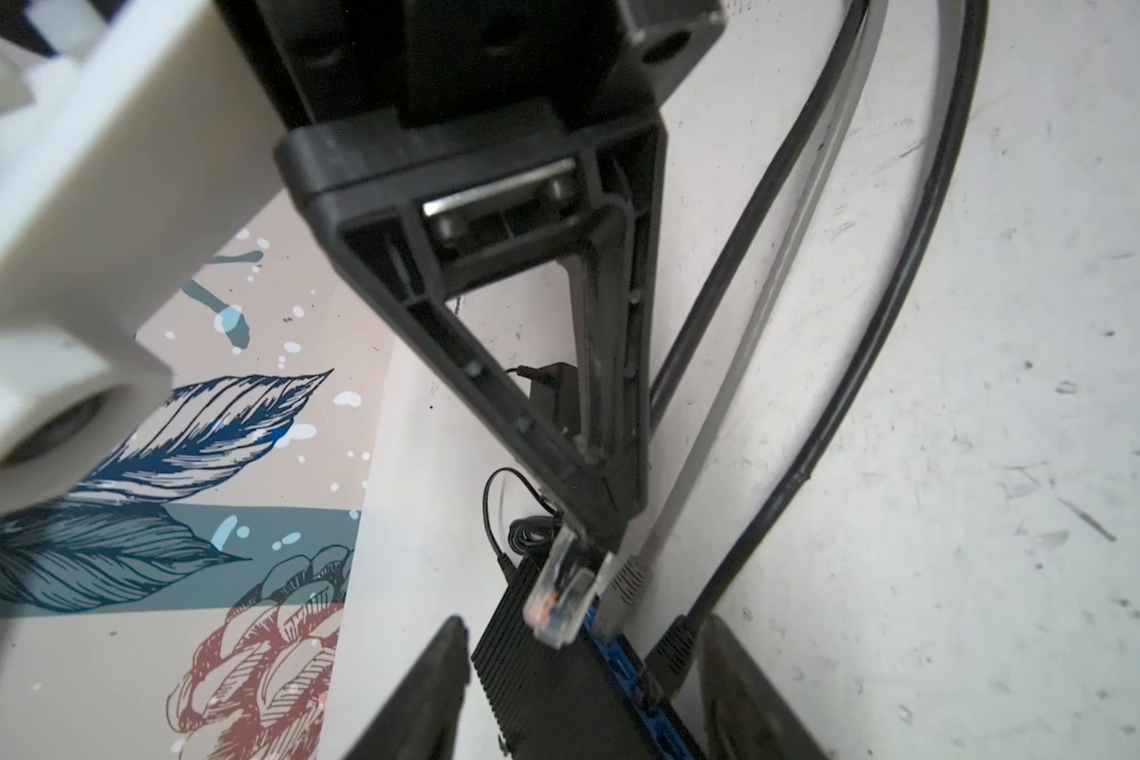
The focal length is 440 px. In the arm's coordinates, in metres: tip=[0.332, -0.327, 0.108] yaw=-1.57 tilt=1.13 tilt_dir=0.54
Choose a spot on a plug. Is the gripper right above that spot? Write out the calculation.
Plug: at (559, 596)
Where the gripper would land: (773, 618)
Error right in the image ≈ -0.003 m
Error up in the image ≈ 0.007 m
Image right, in the arm's axes = (cos(yaw), sin(yaw)) = (cos(-1.57), sin(-1.57)) = (0.001, -1.000)
Image up, in the arm's axes = (-sin(yaw), cos(yaw)) = (1.000, 0.001)
Move = error right × image right + error up × image up = -0.003 × (0.001, -1.000) + 0.007 × (1.000, 0.001) = (0.007, 0.003) m
Target = tip + move = (0.332, -0.327) + (0.007, 0.003) = (0.339, -0.324) m
Distance to move = √(0.007² + 0.003²) = 0.008 m
Lined up (within 0.02 m)? 0.008 < 0.02, so yes
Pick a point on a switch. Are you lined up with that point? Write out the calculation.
Switch: at (549, 685)
Where the gripper would land: (773, 618)
Error right in the image ≈ -0.089 m
Error up in the image ≈ -0.025 m
Image right, in the arm's axes = (cos(yaw), sin(yaw)) = (cos(-1.57), sin(-1.57)) = (0.001, -1.000)
Image up, in the arm's axes = (-sin(yaw), cos(yaw)) = (1.000, 0.001)
Move = error right × image right + error up × image up = -0.089 × (0.001, -1.000) + (-0.025) × (1.000, 0.001) = (-0.025, 0.089) m
Target = tip + move = (0.332, -0.327) + (-0.025, 0.089) = (0.307, -0.238) m
Distance to move = √((-0.025)² + 0.089²) = 0.092 m
Lined up (within 0.02 m)? 0.092 ≥ 0.02, so no
